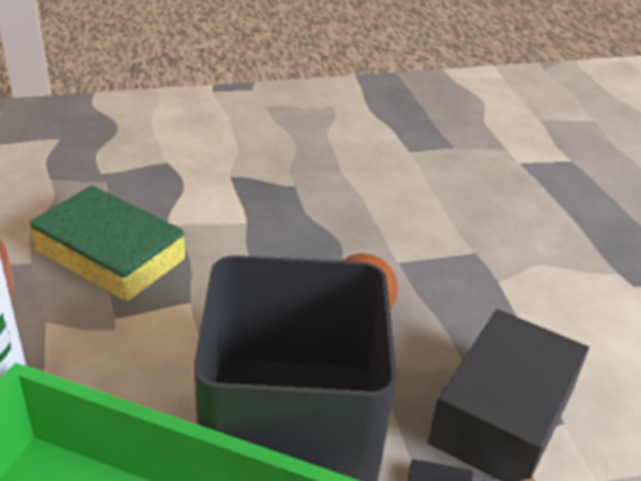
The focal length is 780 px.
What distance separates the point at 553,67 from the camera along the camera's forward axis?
856mm

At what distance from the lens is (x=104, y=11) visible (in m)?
2.674

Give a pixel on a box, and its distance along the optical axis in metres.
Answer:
(506, 397), 0.421 metres

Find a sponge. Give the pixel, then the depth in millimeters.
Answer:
(109, 241), 525 millimeters

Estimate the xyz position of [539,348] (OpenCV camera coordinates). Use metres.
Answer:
(0.124, 0.061, 0.453)

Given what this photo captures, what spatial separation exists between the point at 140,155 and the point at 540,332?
1.214 feet

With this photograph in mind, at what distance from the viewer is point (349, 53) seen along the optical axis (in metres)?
2.501

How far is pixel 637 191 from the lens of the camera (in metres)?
0.666

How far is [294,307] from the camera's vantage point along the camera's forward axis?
453 mm

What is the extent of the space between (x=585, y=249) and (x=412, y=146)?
0.182 m

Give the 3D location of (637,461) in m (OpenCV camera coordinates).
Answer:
(0.175, 0.122, 0.443)

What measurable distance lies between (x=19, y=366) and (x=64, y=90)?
195.2 cm

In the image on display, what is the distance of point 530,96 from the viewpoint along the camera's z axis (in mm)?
796

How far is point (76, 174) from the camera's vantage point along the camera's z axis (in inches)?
25.04

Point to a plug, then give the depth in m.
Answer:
[446, 480], 0.414 m

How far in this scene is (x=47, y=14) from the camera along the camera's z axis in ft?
8.619
